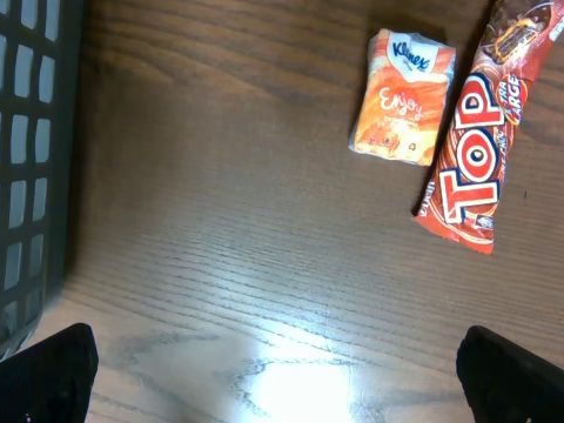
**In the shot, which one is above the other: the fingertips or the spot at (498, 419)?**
The fingertips appear above the spot at (498, 419) in the shot.

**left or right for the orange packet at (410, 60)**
From what I can see, right.

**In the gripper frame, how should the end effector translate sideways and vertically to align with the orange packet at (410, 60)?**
The gripper should go 8.2 centimetres to the right and 5.4 centimetres up.

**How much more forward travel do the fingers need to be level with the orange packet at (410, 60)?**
Roughly 17.5 centimetres.

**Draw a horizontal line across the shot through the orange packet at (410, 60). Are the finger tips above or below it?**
In the shot, the finger tips are below the orange packet at (410, 60).

